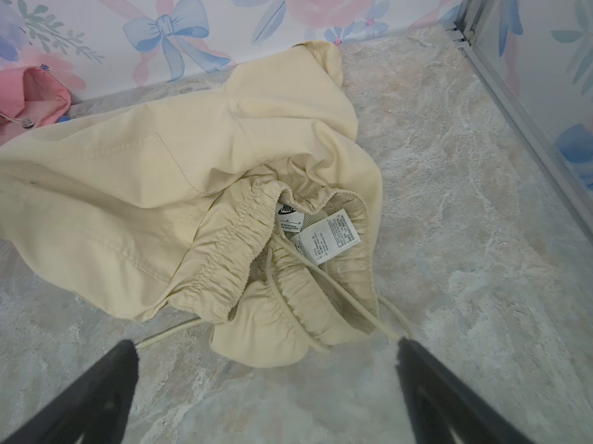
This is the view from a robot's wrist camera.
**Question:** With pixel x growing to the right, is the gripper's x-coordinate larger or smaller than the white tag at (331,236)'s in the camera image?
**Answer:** smaller

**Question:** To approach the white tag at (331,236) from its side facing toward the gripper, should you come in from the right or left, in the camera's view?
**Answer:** left

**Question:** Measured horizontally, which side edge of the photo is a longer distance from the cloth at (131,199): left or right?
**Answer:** right

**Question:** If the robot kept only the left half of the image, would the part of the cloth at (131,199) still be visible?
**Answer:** yes

